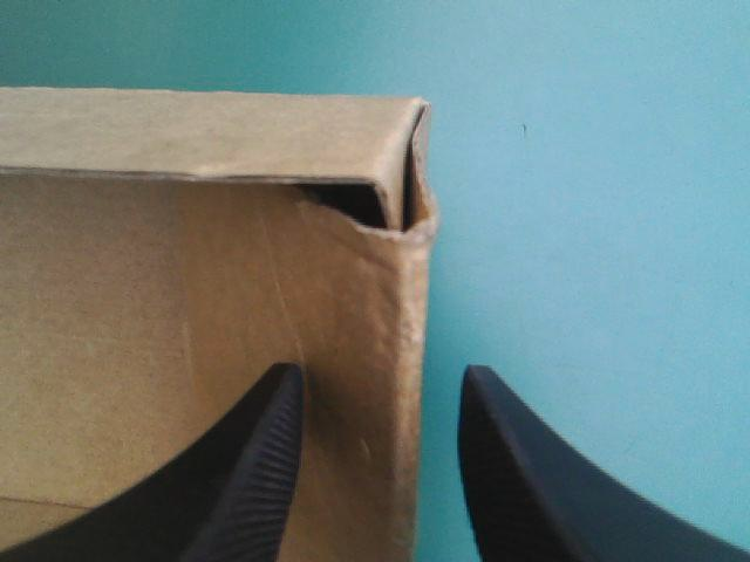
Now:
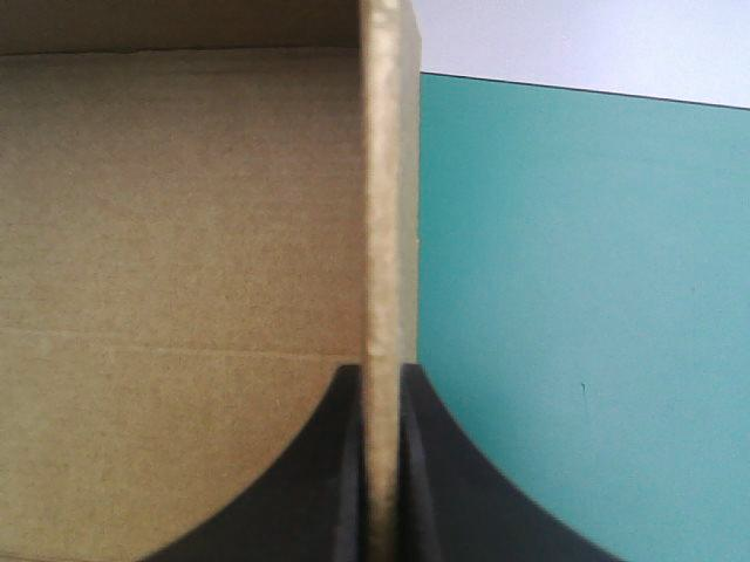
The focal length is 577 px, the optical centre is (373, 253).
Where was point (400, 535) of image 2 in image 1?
on the gripper
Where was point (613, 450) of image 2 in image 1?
[548, 211]
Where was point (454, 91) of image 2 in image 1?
out of view
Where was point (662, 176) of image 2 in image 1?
out of view
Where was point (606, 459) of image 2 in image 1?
[539, 223]
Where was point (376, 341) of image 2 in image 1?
moved
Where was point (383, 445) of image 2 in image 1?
moved
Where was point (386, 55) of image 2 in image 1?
moved
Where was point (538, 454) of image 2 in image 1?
[459, 226]
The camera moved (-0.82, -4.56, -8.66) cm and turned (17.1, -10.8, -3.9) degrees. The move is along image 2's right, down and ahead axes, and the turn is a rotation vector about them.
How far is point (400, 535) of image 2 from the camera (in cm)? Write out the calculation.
In image 1: it moves with the camera, so can't triangulate
Depth by eye ≈ 9.0 cm
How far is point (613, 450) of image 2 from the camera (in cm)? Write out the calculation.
In image 1: (548, 211)
Lens distortion: small
With the camera's turn undone = (548, 211) rotated by (-17.1, 10.8, 3.9) degrees = (680, 407)
Parallax in x = 680 - 613 = 67 px
Pixels from centre = 680 - 373 = 307 px
Depth = (focal length × move right - pixels from centre × move ahead) / parallax = (577 × (-0.82) - 307 × (-8.66)) / 67 = (-473.14 - (-2658.62)) / 67 = 2185.48 / 67 = 32.6 cm
